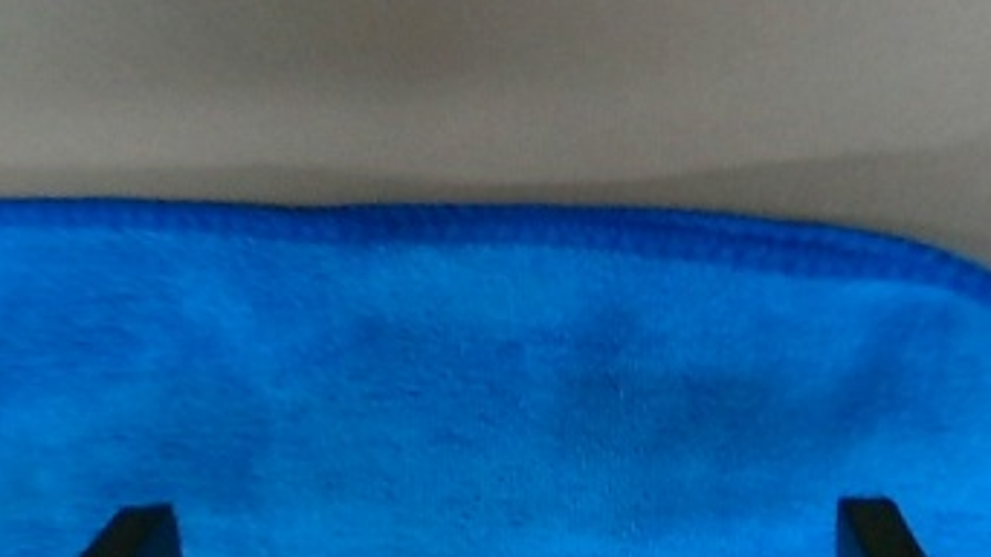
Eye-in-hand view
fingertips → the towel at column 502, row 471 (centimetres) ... 5
